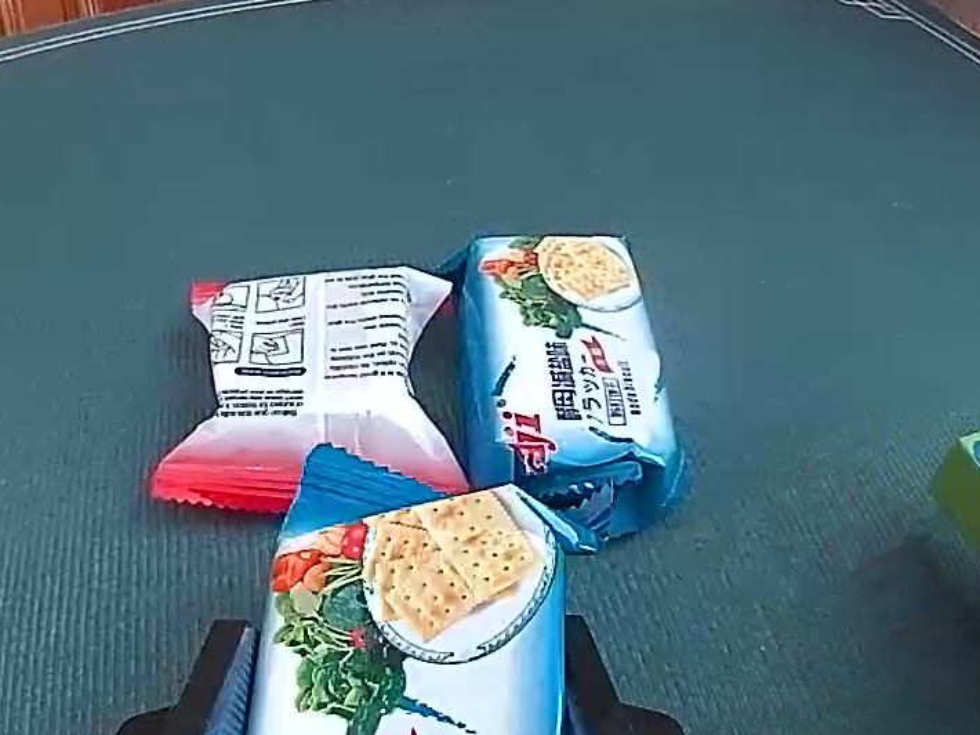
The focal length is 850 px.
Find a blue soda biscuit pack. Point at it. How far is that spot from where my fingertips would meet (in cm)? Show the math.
Where the fingertips would meet: pixel (406, 640), depth ≈ 13.1 cm
Blue soda biscuit pack: pixel (565, 404), depth ≈ 17.6 cm
Ahead = object depth - fingertip depth = 17.6 - 13.1 = 4.5 cm
Right of the fingertips ≈ 3.3 cm
Down from the fingertips ≈ -3.8 cm
Total distance = √(ahead² + right² + down²) = √(4.5² + 3.3² + (-3.8)²) = 6.8 cm
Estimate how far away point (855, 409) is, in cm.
20.4
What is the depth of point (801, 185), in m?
0.283
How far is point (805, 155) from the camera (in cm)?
29.9
